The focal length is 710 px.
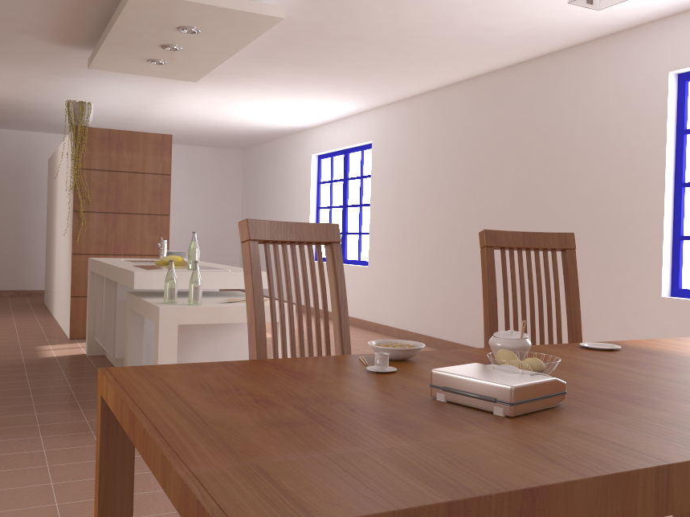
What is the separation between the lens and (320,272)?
1976 millimetres

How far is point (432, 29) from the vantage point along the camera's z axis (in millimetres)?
4922

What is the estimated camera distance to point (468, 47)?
5360 millimetres

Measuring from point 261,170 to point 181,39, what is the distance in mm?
6498

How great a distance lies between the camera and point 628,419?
3.78 ft

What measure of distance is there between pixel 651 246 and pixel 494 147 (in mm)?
1850

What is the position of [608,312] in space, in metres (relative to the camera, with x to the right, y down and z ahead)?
(1.82, 0.37, 4.91)

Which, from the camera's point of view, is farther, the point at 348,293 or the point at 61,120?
the point at 61,120

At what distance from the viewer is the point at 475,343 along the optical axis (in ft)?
20.6

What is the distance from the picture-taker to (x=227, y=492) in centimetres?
78

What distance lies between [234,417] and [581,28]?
4472mm

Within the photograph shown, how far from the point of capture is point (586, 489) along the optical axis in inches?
33.7

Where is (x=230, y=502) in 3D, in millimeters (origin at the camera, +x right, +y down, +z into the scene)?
(-119, 254, 748)

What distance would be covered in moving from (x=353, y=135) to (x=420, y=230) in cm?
194

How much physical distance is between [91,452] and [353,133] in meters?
5.83

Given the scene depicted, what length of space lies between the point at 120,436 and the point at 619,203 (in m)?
4.17

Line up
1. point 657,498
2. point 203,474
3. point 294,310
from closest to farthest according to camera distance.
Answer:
point 203,474
point 657,498
point 294,310

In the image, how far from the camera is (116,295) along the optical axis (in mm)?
4939

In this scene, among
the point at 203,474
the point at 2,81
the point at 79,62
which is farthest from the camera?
the point at 2,81

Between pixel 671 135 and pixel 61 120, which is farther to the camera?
pixel 61 120

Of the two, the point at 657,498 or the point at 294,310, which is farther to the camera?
the point at 294,310

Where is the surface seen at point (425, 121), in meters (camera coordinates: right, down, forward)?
(0.80, -1.36, 7.05)

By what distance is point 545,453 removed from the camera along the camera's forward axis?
95 centimetres
